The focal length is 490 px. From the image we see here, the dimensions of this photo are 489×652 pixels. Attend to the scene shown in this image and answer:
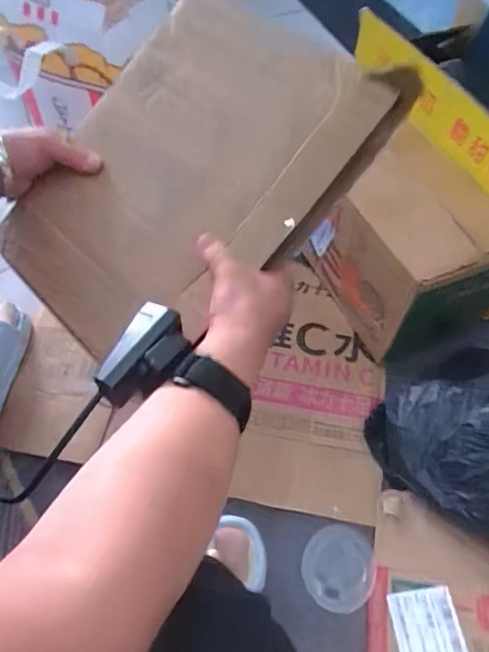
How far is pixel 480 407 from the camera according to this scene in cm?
58.5

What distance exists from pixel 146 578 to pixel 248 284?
0.21m

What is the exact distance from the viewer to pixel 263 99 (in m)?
0.42

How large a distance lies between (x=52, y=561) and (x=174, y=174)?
316 millimetres

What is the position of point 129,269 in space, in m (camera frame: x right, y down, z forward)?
(-0.102, -0.050, 0.430)

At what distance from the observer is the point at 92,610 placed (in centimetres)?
21.2

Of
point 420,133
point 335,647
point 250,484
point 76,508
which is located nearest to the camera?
point 76,508

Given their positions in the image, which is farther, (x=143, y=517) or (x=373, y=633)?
(x=373, y=633)

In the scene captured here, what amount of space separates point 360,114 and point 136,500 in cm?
32.5

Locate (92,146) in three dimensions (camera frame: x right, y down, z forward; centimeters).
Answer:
(-14.5, -17.1, 46.1)

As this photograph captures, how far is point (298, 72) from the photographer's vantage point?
0.41m

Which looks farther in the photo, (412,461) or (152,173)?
(412,461)

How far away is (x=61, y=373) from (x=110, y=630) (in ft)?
1.87

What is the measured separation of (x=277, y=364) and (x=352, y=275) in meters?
0.17

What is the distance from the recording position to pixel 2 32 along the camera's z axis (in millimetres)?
805

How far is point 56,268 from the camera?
450 millimetres

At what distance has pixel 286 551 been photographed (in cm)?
61.8

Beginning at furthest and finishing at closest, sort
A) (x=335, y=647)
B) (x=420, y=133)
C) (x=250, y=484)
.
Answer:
(x=420, y=133) > (x=250, y=484) > (x=335, y=647)

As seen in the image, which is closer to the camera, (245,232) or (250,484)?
(245,232)

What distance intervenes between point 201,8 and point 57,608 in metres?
0.48

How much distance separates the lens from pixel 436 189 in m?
0.73

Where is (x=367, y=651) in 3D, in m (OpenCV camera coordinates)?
(0.138, 0.365, 0.554)

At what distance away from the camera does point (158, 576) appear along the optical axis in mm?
225
